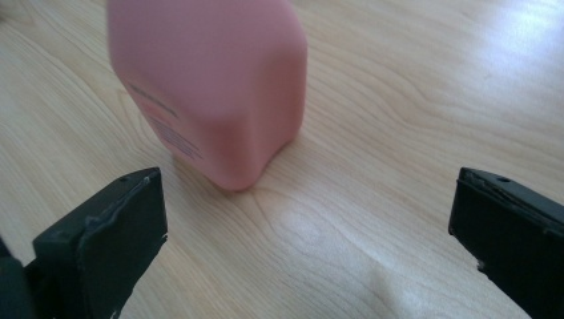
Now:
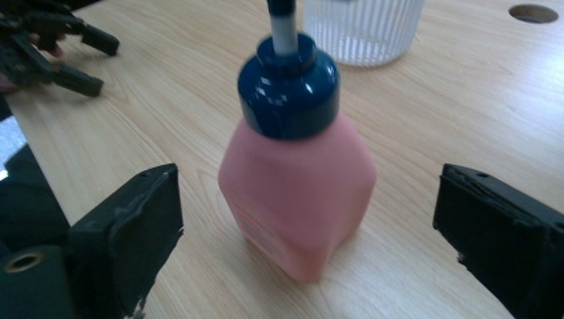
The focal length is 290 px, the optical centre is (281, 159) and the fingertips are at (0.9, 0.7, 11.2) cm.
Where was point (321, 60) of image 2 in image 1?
out of view
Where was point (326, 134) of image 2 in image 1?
out of view
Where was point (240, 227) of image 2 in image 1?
[161, 141]
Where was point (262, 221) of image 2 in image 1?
[161, 96]
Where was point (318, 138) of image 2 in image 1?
out of view
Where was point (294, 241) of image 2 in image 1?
[200, 114]
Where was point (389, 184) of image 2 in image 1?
[335, 91]
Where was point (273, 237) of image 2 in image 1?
[178, 119]
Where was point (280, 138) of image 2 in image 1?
out of view
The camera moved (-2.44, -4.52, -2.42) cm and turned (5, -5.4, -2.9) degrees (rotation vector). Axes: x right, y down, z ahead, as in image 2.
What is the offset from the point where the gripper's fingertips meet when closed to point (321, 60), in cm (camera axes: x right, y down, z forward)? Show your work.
Match in image 1: out of view, so can't triangulate
Depth by eye ≈ 9.9 cm
Right of the camera = (x − centre x) × depth / focal length = (321 − 281) × 9.9 / 290 = 1.4 cm
Down from the camera = (y − centre y) × depth / focal length = (60 − 159) × 9.9 / 290 = -3.4 cm
Offset = (right, down, depth) − fingertips = (1.4, -3.4, 9.9) − (0.9, 0.7, 11.2) = (0.5, -4.1, -1.3) cm
Between the fingers? no
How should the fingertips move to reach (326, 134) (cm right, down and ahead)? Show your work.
Match in image 1: out of view, so can't triangulate
Depth by eye ≈ 11.0 cm
Right of the camera = (x − centre x) × depth / focal length = (326 − 281) × 11.0 / 290 = 1.7 cm
Down from the camera = (y − centre y) × depth / focal length = (134 − 159) × 11.0 / 290 = -0.9 cm
Offset = (right, down, depth) − fingertips = (1.7, -0.9, 11.0) − (0.9, 0.7, 11.2) = (0.8, -1.6, -0.2) cm
Between the fingers? maybe
